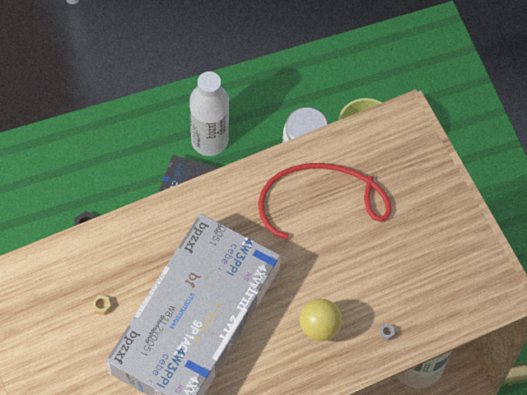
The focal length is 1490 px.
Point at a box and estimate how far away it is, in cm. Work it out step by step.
Location: (193, 312)
Opposite edges: (152, 289), (236, 339)
Size in the image = √((236 − 152)² + (339 − 289)²) = 98 px
Real size ≈ 9.1 cm
Distance = focal length × real size / size in the image = 1490 × 9.1 / 98 = 138.4 cm
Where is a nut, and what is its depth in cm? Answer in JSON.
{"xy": [101, 310], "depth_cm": 140.6}
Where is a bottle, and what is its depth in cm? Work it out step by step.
Location: (209, 115)
Opposite edges: (190, 113), (228, 113)
Size in the image = 228 − 190 = 38 px
Real size ≈ 5.0 cm
Distance = focal length × real size / size in the image = 1490 × 5.0 / 38 = 196.1 cm
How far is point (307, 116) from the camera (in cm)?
192.7
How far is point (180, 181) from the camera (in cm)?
200.5
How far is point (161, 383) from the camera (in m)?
1.348
